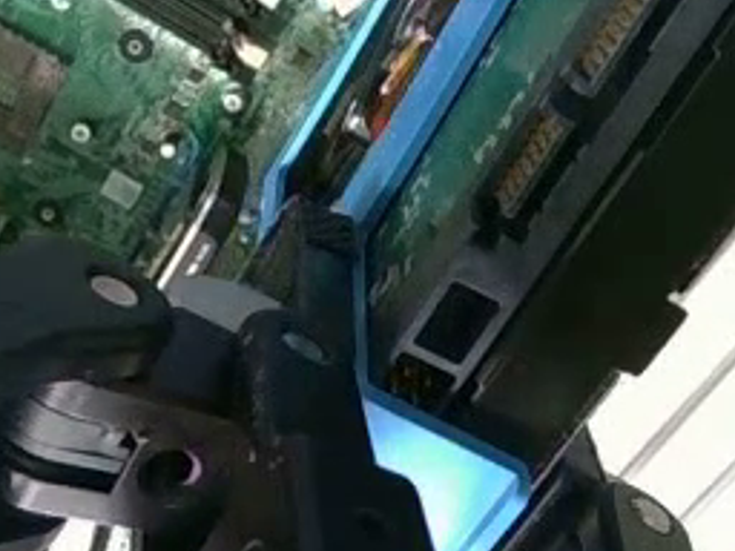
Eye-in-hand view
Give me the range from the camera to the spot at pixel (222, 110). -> 0.417 metres
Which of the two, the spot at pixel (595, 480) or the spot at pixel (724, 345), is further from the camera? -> The spot at pixel (724, 345)
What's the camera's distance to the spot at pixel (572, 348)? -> 0.126 metres
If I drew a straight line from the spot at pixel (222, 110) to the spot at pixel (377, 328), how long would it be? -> 0.295 metres
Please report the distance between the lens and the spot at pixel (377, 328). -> 0.135 metres
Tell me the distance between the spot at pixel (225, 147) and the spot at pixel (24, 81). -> 0.075 metres
